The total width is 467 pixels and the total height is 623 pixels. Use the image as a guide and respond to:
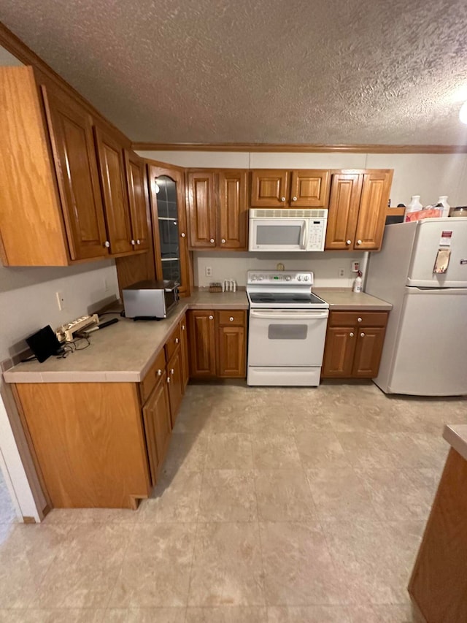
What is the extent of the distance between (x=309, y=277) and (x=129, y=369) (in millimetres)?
2156

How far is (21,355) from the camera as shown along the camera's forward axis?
127 centimetres

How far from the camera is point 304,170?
2.36m

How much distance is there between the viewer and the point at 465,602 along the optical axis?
81 centimetres

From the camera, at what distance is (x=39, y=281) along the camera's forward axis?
4.62ft

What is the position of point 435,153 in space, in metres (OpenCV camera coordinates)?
(2.15, -1.67, 2.63)

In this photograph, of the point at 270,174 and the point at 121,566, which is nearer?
the point at 121,566

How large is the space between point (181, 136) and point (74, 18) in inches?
53.1

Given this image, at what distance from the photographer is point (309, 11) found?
1.05m

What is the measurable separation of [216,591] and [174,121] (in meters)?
3.01

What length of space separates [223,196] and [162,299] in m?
1.27

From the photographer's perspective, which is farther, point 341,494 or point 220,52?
point 341,494

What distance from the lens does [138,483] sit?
139cm

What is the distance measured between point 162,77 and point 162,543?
8.60ft

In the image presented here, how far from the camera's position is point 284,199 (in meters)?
2.43

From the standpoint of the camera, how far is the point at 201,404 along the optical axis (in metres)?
2.37

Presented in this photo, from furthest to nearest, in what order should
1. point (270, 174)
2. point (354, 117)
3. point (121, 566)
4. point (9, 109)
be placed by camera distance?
point (270, 174)
point (354, 117)
point (121, 566)
point (9, 109)

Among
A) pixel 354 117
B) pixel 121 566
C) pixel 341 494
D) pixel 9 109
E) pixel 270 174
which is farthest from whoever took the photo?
pixel 270 174

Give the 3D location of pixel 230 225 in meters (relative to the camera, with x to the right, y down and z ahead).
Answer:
(-0.03, -0.87, 2.50)

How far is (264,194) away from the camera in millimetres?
2428

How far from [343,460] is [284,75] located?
2.54m

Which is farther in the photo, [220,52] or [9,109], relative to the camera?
[220,52]

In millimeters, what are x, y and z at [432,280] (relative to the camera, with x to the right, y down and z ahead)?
(1704, -263, 2123)
